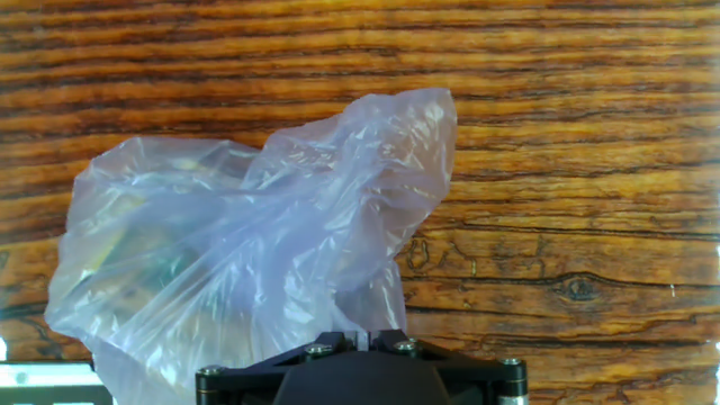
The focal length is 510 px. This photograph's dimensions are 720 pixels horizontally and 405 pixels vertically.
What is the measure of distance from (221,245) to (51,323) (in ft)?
0.388

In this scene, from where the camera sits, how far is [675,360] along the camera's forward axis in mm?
442

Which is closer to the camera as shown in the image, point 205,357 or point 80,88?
point 205,357

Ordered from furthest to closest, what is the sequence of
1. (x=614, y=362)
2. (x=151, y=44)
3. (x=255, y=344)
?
(x=614, y=362) → (x=151, y=44) → (x=255, y=344)

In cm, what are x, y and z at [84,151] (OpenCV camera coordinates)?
(-22.5, -4.7, 41.1)

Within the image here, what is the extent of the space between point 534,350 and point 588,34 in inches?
10.42

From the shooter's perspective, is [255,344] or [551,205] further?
[551,205]

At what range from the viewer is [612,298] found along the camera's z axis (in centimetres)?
43.4

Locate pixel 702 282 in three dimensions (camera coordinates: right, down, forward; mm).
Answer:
(288, 62, 433)

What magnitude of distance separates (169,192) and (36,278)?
18.5 cm

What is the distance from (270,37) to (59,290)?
236 mm

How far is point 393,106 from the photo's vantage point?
28.6cm

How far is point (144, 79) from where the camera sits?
405 millimetres

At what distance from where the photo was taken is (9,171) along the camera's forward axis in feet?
1.352

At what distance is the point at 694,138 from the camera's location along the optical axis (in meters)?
0.418

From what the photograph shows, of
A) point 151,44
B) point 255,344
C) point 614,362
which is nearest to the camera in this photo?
point 255,344

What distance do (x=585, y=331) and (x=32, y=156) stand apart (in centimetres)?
48.1

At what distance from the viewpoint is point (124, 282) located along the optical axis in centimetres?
31.4

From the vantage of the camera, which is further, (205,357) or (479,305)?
(479,305)

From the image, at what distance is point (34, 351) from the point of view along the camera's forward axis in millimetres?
430

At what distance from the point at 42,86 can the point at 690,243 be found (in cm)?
54.6

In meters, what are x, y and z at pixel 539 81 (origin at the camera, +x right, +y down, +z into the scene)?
(0.141, -0.103, 0.410)

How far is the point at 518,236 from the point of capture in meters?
0.426
